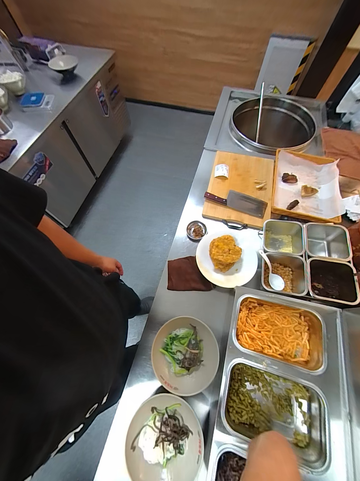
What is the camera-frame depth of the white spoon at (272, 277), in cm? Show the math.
Edges: (259, 251), (284, 288)
Real span across the view ≈ 16.2 cm
Span in pixels = √((284 - 259)² + (288 - 251)²) = 45 px
Focal length ≈ 180 px
Depth = focal length · real span / span in pixels = 180 · 16.2 / 45 = 64.8 cm
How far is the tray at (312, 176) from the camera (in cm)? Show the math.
Edges: (310, 154), (310, 221)
Real span across the view ≈ 31.2 cm
Span in pixels = 221 - 154 = 67 px
Depth = focal length · real span / span in pixels = 180 · 31.2 / 67 = 83.8 cm
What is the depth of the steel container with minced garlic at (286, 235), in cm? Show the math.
Edges: (262, 237), (303, 237)
Real span across the view ≈ 15.3 cm
Span in pixels = 303 - 262 = 41 px
Depth = focal length · real span / span in pixels = 180 · 15.3 / 41 = 67.2 cm
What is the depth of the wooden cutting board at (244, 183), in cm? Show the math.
Edges: (250, 155), (236, 222)
Real span across the view ≈ 32.5 cm
Span in pixels = √((250 - 236)² + (222 - 155)²) = 68 px
Depth = focal length · real span / span in pixels = 180 · 32.5 / 68 = 86.0 cm
